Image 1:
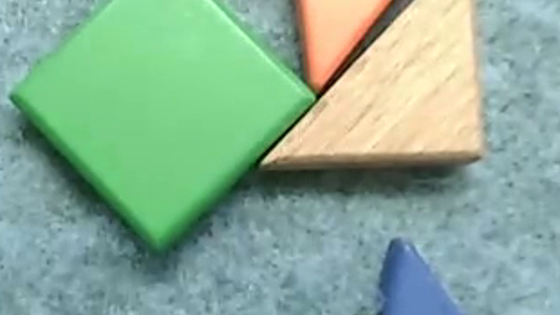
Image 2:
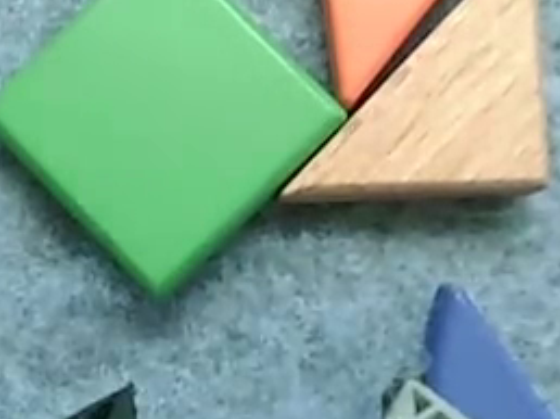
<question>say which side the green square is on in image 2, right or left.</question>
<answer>Left.</answer>
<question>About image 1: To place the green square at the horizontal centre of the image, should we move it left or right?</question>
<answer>Right.</answer>
